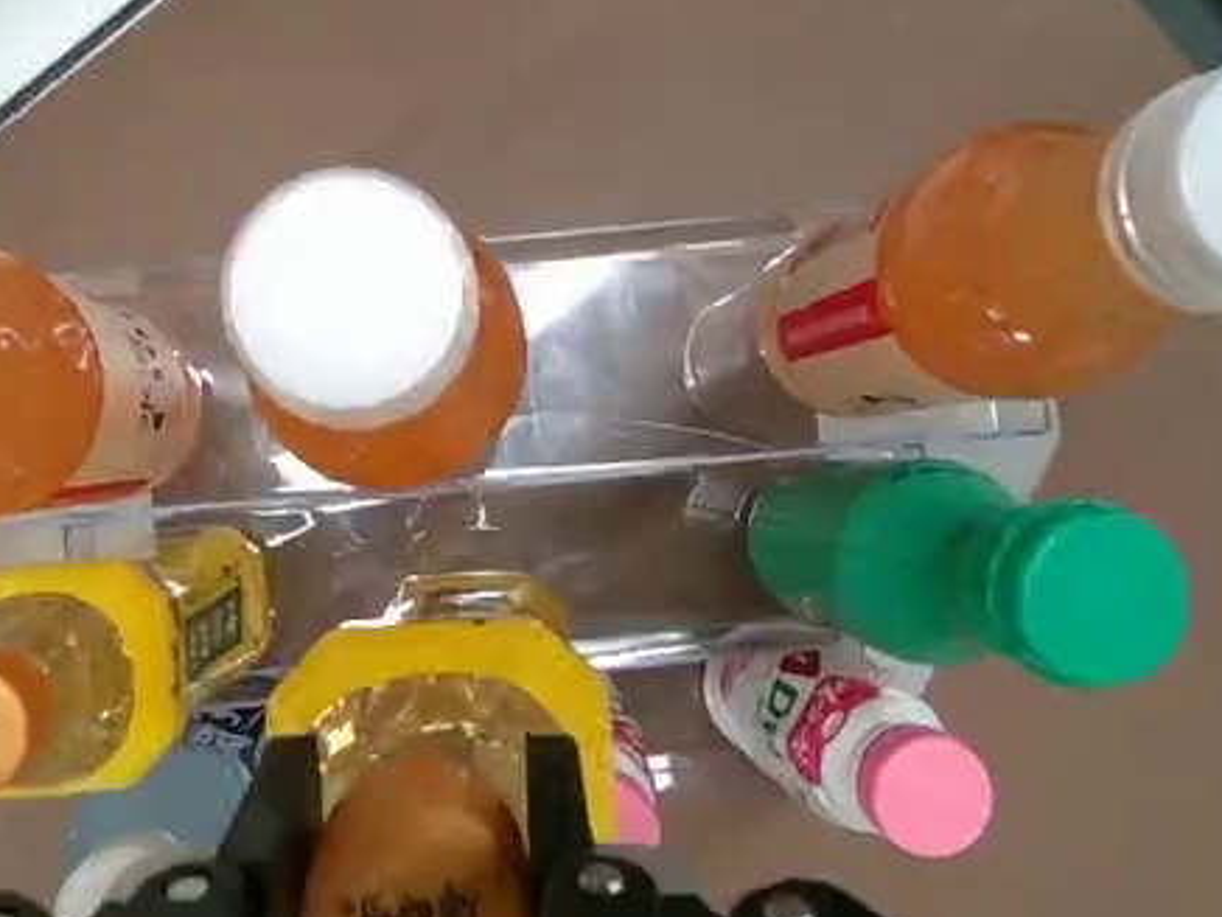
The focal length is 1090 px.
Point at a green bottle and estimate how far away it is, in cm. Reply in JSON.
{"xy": [962, 565], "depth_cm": 28.2}
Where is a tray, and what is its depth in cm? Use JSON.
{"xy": [626, 357], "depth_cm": 36.0}
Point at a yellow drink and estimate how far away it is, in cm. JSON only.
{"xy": [430, 699], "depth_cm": 17.1}
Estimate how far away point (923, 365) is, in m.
0.262
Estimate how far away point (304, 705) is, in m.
0.178
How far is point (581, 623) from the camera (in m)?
0.505
